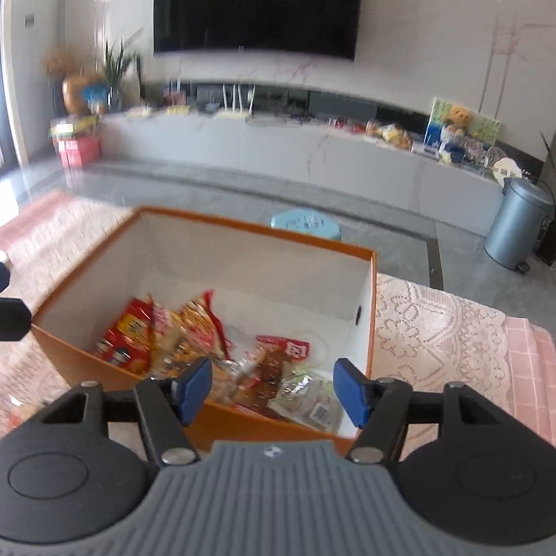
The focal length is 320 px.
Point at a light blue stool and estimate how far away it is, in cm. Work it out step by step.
Pixel: (305, 220)
Opposite edges: (274, 215), (339, 228)
Size in the image = √((339 − 274)² + (228 − 215)²) = 66 px
True size ≈ 22.3 cm
Distance from the camera = focal length × true size ÷ size in the image = 320 × 22.3 ÷ 66 = 108.1 cm
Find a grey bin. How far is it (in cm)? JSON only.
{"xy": [526, 203], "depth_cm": 99.2}
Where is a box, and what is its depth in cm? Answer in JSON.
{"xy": [277, 282], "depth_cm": 36.8}
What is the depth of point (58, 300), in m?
0.256
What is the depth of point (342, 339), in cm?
36.7
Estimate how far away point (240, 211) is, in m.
1.364
